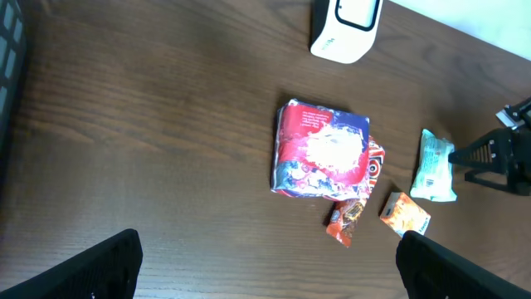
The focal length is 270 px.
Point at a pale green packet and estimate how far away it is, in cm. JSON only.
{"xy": [432, 183], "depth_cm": 45.4}
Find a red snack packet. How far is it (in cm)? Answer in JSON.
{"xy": [349, 208], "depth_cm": 38.8}
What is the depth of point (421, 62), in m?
0.529
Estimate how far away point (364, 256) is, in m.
0.418
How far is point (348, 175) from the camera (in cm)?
34.9
